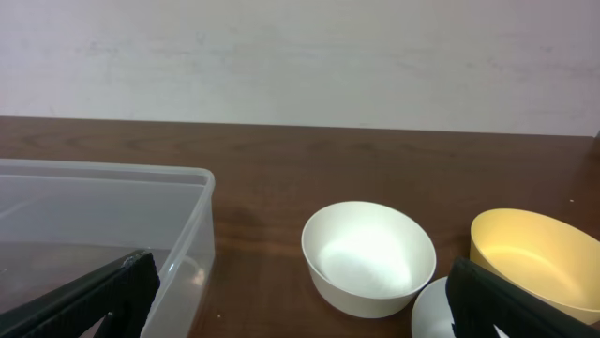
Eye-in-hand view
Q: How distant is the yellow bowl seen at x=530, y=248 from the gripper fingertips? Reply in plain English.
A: The yellow bowl seen at x=530, y=248 is located 13.5 inches from the end effector's fingertips.
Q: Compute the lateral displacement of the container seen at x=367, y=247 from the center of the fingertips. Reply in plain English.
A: Compared with the fingertips, the container seen at x=367, y=247 sits off to the side by 3.0 inches to the right.
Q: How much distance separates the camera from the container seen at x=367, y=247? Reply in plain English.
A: The distance from the camera to the container seen at x=367, y=247 is 13.0 inches.
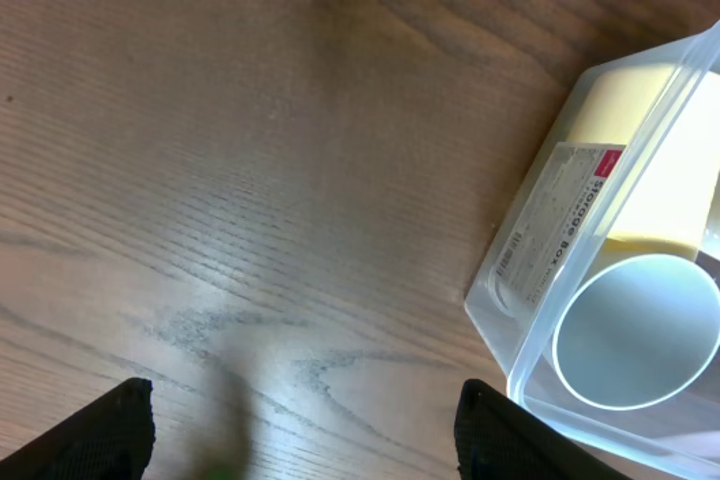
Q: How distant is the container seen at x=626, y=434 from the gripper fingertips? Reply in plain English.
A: The container seen at x=626, y=434 is located 8.0 inches from the end effector's fingertips.
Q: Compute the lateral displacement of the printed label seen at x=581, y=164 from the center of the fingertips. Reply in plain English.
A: Compared with the fingertips, the printed label seen at x=581, y=164 sits off to the side by 5.3 inches to the right.
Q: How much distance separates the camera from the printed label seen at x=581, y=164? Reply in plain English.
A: The distance from the camera to the printed label seen at x=581, y=164 is 8.3 inches.
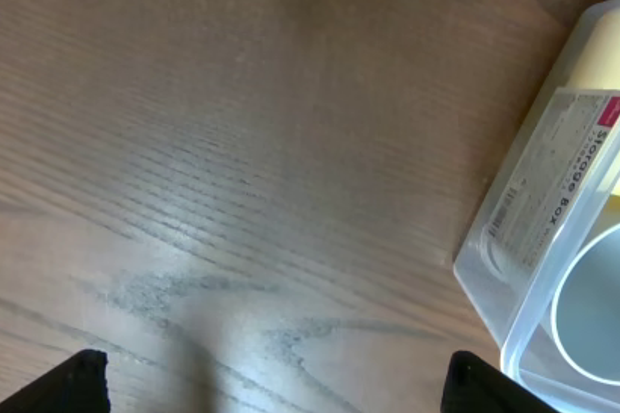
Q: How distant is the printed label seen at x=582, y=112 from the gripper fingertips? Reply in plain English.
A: The printed label seen at x=582, y=112 is located 7.6 inches from the end effector's fingertips.
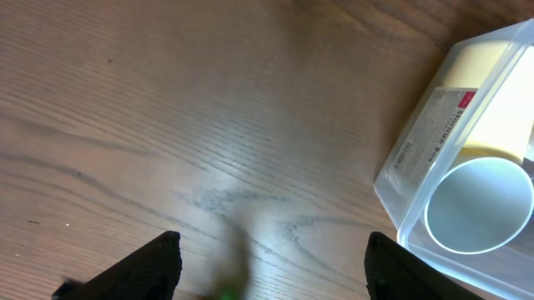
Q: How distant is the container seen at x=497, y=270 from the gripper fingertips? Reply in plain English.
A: The container seen at x=497, y=270 is located 8.9 inches from the end effector's fingertips.
